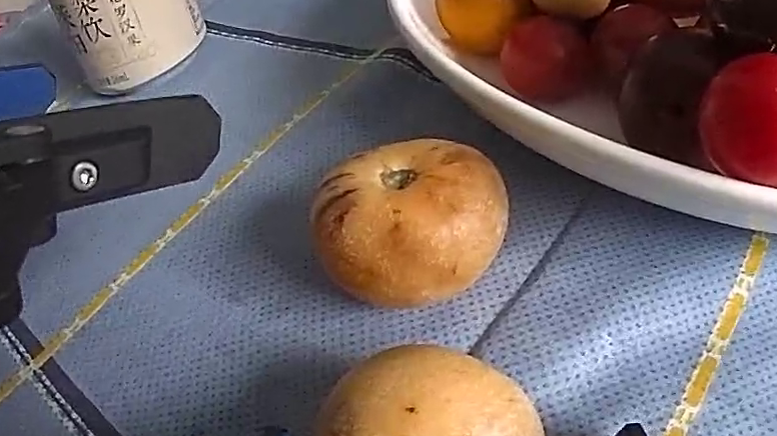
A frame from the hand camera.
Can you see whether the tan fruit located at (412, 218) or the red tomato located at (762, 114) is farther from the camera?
The tan fruit
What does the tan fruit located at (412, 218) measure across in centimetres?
4.5 cm
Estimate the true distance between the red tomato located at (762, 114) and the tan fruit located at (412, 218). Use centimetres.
7.7 cm
